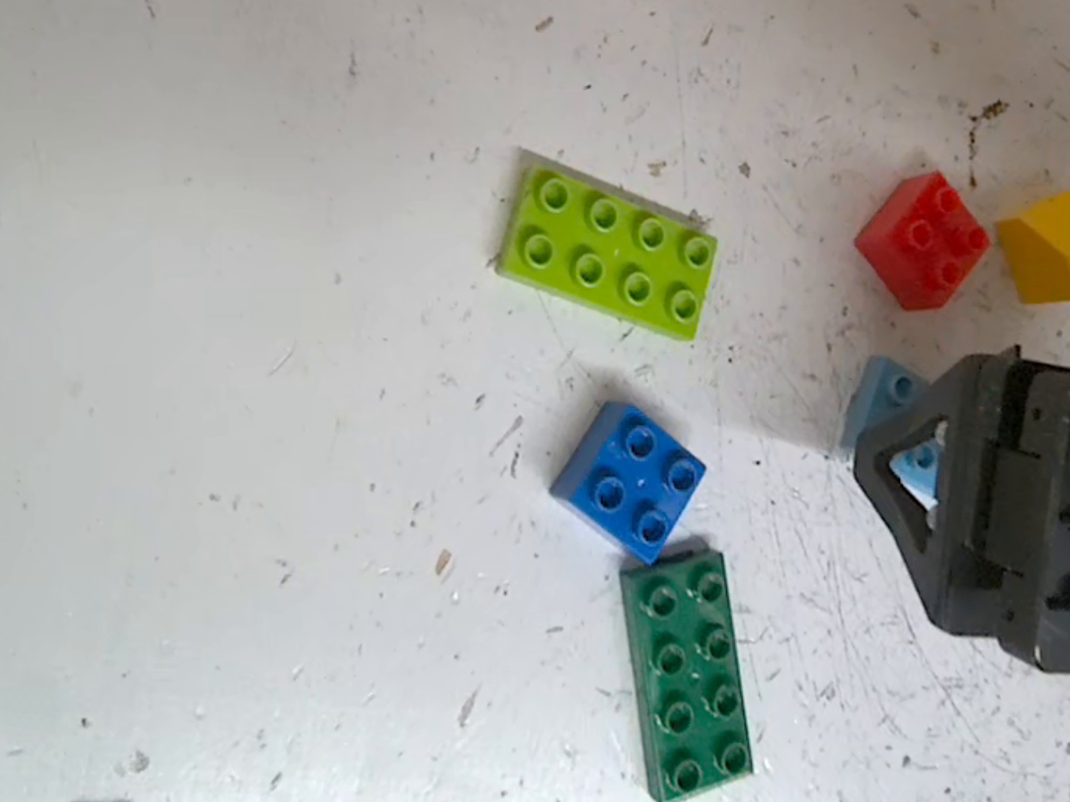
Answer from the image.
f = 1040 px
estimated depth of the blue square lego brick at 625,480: 0.298m.
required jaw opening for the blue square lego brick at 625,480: 0.036m.
